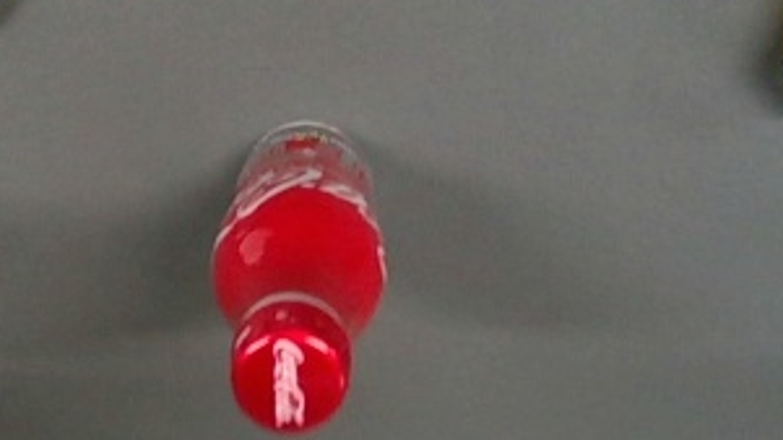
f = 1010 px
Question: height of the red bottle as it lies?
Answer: 18.3cm

